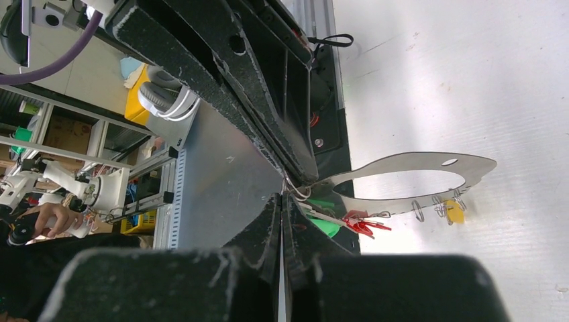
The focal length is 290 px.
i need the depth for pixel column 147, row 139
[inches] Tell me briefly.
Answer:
111.6 inches or so.
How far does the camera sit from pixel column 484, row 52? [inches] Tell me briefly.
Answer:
I'd estimate 13.6 inches.
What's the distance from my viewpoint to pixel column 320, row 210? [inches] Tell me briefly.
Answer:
7.4 inches or so.
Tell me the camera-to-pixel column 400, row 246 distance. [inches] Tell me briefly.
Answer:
About 13.9 inches from the camera.
